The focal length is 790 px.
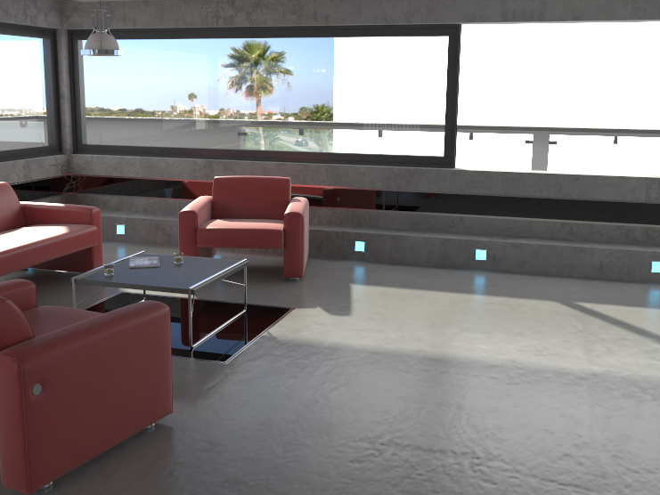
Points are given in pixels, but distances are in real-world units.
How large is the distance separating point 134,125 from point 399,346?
5.30 meters

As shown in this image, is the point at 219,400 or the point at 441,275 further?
the point at 441,275

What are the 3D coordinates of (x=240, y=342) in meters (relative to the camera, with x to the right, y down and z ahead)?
(-0.65, 0.68, 5.66)

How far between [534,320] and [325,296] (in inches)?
69.9

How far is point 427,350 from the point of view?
5545 mm

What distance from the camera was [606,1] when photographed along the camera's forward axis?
7.63m

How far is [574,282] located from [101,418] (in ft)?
16.8

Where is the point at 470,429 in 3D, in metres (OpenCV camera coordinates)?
(0.75, 0.98, 4.27)

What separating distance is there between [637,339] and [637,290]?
1.56 meters

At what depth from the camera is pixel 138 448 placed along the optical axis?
397 centimetres

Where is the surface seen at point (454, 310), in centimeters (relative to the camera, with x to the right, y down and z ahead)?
(103, 52, 656)

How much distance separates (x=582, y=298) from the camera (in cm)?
699

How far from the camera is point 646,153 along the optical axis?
10.1 m

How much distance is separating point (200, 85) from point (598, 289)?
493cm

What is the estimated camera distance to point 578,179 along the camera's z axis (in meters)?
8.00

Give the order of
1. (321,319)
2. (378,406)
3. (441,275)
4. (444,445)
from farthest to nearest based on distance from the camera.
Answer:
(441,275)
(321,319)
(378,406)
(444,445)

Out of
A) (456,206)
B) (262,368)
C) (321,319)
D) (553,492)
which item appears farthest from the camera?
(456,206)

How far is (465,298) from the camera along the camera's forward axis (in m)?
6.92

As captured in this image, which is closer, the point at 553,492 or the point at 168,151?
the point at 553,492

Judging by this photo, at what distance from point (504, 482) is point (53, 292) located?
4.63m

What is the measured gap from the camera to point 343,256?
8.45m

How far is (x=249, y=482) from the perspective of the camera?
12.0 ft
